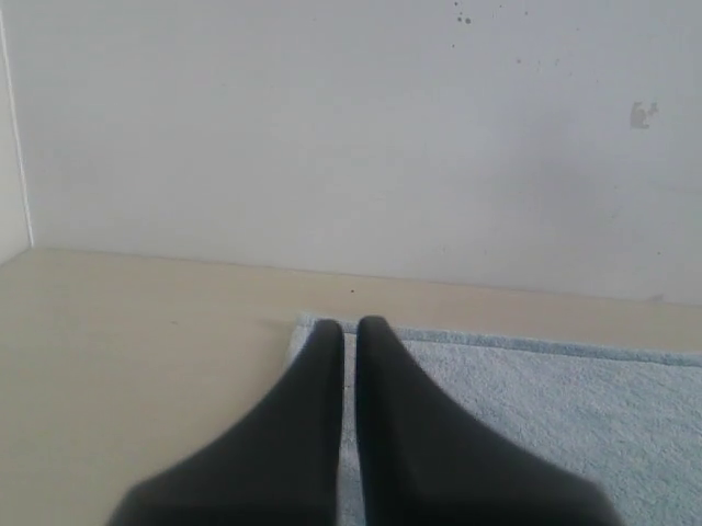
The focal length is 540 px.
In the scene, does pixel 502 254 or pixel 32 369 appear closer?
pixel 32 369

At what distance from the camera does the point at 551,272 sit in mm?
688

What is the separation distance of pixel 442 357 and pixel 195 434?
0.239 m

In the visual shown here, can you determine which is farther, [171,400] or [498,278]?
[498,278]

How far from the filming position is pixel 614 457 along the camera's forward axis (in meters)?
0.416

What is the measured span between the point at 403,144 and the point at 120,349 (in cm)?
37.7

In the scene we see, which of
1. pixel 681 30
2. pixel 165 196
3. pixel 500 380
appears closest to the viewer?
pixel 500 380

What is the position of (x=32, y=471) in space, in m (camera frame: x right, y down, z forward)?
(-0.214, 0.158, 0.369)

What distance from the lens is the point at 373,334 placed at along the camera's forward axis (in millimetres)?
106

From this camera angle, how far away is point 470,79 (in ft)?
2.011

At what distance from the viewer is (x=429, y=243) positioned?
0.683 meters

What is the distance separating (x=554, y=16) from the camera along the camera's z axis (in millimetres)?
588

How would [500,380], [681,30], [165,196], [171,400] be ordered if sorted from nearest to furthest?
[171,400] → [500,380] → [681,30] → [165,196]

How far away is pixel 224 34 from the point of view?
23.96 inches

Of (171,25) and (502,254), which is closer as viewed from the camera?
(171,25)

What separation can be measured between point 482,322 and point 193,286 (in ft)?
1.108

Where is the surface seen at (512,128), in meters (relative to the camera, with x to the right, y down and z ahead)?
(0.191, -0.127, 0.629)

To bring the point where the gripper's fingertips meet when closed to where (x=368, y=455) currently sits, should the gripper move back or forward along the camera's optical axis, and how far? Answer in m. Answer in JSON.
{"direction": "back", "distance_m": 0.024}

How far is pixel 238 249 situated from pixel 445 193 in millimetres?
274

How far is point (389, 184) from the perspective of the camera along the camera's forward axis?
659mm

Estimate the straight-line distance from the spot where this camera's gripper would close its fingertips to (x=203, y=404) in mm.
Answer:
361

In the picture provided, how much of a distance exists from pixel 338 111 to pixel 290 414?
1.910 feet

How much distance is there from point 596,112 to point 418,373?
616 millimetres

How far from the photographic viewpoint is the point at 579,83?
60.9 centimetres

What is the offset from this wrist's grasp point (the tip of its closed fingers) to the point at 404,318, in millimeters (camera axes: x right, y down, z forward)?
(60, 57, 482)

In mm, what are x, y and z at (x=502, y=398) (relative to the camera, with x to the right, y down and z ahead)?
(135, 140, 474)

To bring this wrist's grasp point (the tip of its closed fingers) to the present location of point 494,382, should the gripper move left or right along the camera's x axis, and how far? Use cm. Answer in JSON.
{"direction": "right", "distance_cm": 13.1}
